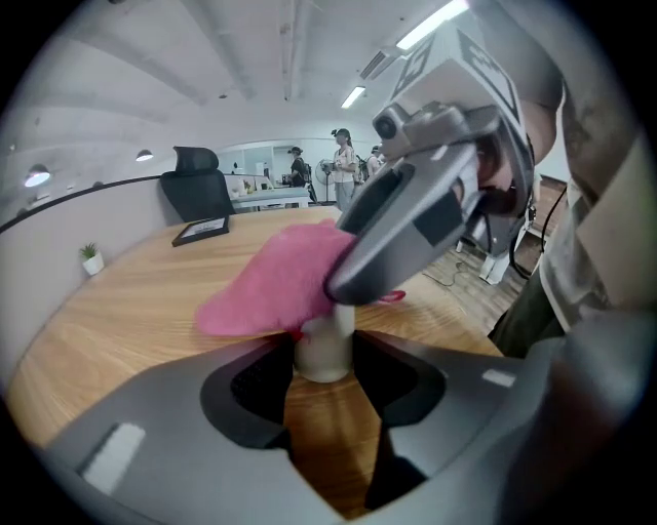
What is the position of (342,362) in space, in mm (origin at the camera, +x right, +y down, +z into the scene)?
(9, 56, 76)

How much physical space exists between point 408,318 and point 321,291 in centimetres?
10.1

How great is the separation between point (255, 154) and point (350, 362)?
562.6 cm

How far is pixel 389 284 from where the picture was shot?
0.285ft

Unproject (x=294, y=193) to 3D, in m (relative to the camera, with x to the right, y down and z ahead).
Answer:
(-0.277, -0.579, 1.254)

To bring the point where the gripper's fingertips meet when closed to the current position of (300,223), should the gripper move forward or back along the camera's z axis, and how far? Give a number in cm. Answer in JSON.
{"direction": "forward", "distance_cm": 31.2}

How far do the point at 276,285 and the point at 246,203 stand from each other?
1.314m

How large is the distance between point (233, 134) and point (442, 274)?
6.015 meters

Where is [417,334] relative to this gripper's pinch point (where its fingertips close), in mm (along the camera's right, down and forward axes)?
(75, 15, 13)

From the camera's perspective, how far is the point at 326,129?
407.9 centimetres

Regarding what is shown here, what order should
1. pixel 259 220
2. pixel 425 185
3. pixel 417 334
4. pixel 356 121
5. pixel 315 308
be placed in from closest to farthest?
pixel 425 185 < pixel 315 308 < pixel 417 334 < pixel 259 220 < pixel 356 121

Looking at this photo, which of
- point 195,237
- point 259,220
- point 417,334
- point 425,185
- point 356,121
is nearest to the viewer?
point 425,185

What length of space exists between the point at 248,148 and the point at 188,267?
17.946 ft

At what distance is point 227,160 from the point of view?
3854 millimetres

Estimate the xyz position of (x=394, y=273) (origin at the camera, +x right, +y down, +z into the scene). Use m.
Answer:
(0.039, 0.007, 0.084)

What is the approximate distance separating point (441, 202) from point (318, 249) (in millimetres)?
77

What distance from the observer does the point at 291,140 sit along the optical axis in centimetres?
405.4

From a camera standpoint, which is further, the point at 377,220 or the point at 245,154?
the point at 245,154

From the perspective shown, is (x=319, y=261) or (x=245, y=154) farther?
(x=245, y=154)

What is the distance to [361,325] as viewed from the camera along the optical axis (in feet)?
0.448

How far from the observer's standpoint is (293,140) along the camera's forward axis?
13.335ft

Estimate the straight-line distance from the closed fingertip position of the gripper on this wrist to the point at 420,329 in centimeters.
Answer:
8.4

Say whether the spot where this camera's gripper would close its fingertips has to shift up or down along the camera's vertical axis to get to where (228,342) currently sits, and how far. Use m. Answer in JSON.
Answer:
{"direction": "down", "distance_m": 0.021}

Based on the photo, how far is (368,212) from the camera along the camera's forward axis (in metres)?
0.133

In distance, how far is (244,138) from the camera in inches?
144.27

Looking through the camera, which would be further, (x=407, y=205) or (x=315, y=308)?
(x=315, y=308)

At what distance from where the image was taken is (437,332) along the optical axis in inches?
4.79
